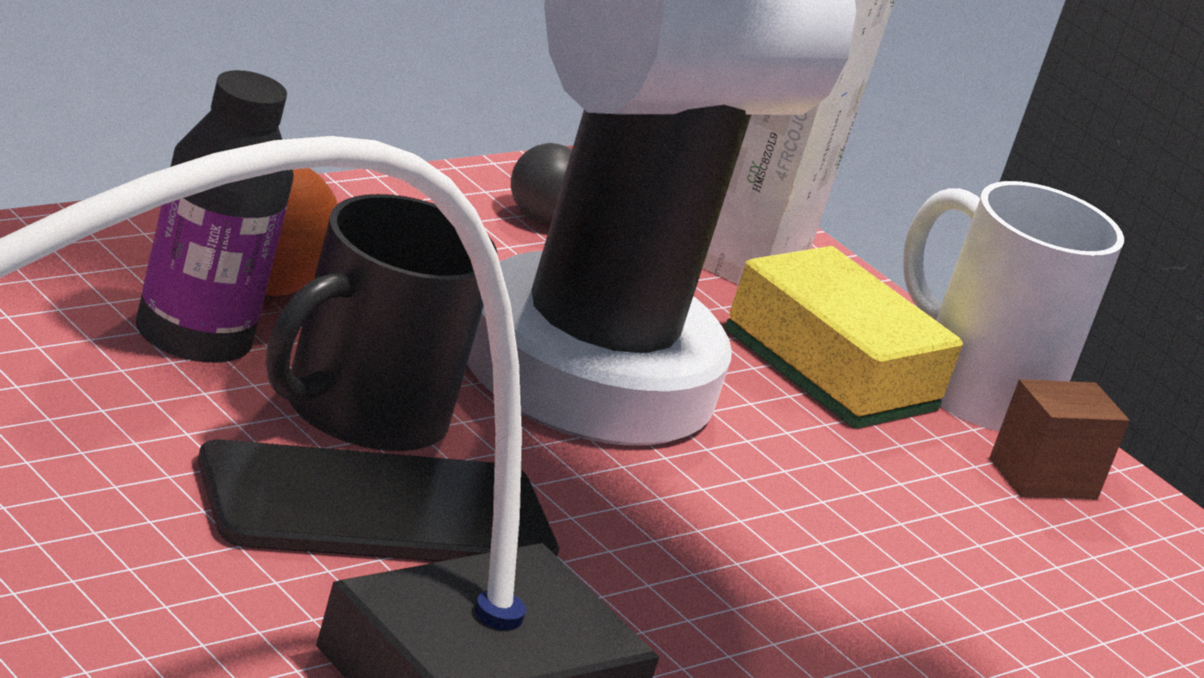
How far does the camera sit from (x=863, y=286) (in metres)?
1.481

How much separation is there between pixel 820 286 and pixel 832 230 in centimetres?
239.8

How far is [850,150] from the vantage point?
13.440 ft

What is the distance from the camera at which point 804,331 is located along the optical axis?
145.1 cm

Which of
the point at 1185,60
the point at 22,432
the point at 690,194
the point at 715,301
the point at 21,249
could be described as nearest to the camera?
the point at 21,249

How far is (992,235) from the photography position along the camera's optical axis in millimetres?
1444

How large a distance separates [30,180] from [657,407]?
7.075 ft

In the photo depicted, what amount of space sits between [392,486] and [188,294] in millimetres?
129

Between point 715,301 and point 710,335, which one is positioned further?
point 715,301

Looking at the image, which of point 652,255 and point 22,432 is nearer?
point 22,432

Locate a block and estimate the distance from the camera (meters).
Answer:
[1059, 439], 1.412 meters

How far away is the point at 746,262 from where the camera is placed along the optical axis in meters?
1.474

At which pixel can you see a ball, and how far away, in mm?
(539, 180), 1516 mm

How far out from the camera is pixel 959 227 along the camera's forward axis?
3.969 meters

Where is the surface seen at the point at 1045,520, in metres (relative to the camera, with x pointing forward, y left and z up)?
(1.410, -0.202, -0.082)

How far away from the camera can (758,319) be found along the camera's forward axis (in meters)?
1.472

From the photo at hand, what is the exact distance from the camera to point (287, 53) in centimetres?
388.2

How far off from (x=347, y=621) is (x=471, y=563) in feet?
0.201

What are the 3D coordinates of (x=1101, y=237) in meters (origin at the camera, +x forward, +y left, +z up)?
(1.480, -0.238, 0.049)
